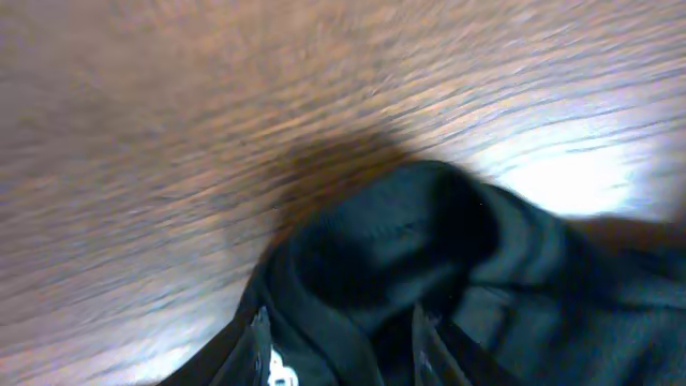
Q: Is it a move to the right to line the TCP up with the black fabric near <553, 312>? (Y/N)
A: Y
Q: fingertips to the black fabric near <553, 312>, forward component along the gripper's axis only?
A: Something like 0.5cm.
